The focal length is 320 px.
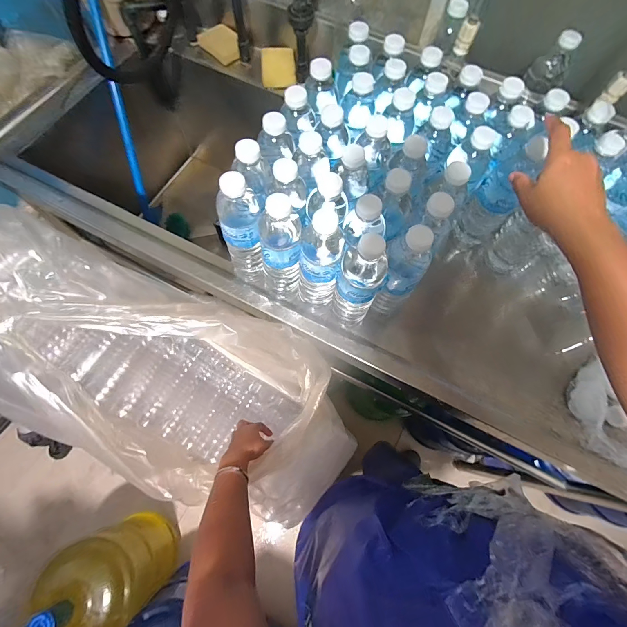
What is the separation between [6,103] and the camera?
71.9 cm

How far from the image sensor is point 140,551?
36.25 inches

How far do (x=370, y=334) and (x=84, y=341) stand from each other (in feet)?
1.657

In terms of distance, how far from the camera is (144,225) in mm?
599

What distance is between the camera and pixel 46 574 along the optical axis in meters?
0.828

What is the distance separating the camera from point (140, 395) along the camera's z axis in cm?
68.1

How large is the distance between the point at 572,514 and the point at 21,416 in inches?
61.99

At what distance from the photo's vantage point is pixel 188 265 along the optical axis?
0.573 meters

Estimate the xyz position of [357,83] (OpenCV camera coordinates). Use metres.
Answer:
(0.064, -0.334, 0.462)

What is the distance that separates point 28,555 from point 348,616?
154.3cm

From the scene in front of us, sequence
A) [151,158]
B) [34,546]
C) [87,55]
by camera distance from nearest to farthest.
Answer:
1. [87,55]
2. [151,158]
3. [34,546]

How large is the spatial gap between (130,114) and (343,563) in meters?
1.056

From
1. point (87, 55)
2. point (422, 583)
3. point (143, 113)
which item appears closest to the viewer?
point (422, 583)

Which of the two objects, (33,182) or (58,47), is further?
(58,47)

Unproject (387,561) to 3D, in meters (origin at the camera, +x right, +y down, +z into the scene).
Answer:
(0.061, 0.205, 0.262)

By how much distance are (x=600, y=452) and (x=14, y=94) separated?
1329mm

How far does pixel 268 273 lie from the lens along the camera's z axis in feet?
1.841

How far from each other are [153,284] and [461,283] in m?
0.561

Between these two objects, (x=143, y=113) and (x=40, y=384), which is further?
(x=143, y=113)

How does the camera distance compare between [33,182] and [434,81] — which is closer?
[434,81]

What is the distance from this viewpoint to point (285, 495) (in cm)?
60.7

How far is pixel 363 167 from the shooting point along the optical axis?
0.432m

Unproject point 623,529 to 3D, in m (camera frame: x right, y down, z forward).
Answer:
(0.992, 0.692, 1.017)
